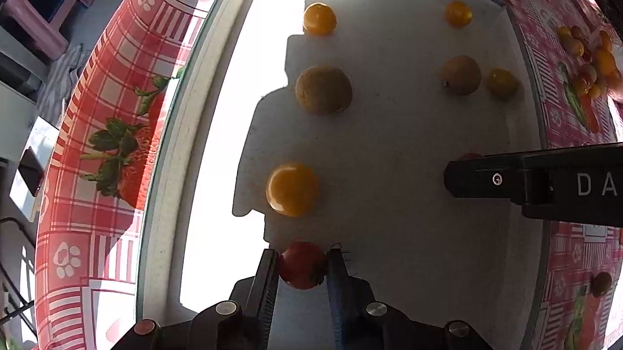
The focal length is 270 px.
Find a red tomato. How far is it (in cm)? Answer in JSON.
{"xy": [303, 263], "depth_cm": 11.3}
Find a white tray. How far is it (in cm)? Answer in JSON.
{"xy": [440, 257], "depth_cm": 13.4}
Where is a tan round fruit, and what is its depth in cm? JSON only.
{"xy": [323, 89], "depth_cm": 12.2}
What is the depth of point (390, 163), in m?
0.141
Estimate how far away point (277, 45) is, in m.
0.149
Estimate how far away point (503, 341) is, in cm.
11.7
